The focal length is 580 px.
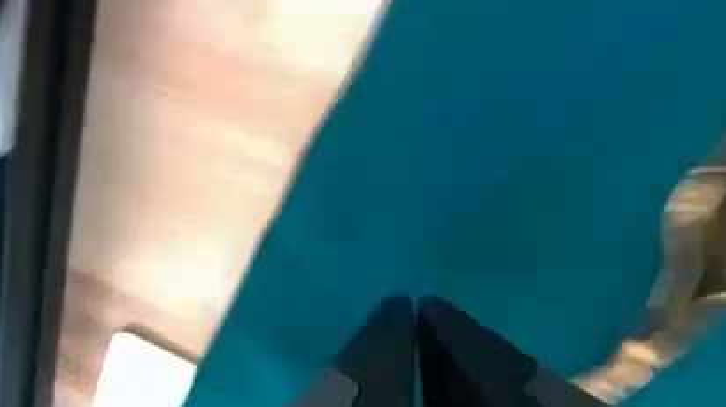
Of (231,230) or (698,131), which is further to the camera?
(231,230)

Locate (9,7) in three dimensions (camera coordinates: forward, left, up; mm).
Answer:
(101, 62, 34)

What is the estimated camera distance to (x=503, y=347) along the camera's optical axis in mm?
80

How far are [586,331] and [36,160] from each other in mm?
118

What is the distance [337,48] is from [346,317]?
58 millimetres

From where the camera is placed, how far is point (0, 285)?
114mm

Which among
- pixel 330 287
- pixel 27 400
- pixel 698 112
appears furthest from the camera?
pixel 27 400

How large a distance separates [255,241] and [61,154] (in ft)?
0.154

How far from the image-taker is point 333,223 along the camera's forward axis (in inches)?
4.85

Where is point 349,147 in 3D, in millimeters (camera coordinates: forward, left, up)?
(117, 3, 11)

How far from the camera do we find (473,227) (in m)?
0.112

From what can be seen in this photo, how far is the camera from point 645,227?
0.339 feet

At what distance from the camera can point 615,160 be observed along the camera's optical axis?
10.1 cm

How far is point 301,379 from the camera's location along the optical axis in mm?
138

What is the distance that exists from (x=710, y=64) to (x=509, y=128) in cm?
3.3

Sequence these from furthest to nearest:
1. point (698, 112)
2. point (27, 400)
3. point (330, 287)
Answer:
point (27, 400) > point (330, 287) > point (698, 112)

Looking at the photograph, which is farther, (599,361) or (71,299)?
(71,299)

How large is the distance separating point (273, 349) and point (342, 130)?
2.25 inches

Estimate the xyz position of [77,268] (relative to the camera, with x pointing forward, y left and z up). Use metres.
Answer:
(0.146, 0.073, -0.017)

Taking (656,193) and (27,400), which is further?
(27,400)

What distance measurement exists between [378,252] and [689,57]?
0.221 ft

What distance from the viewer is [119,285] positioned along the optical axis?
14.4cm

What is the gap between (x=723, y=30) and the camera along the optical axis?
0.093 metres
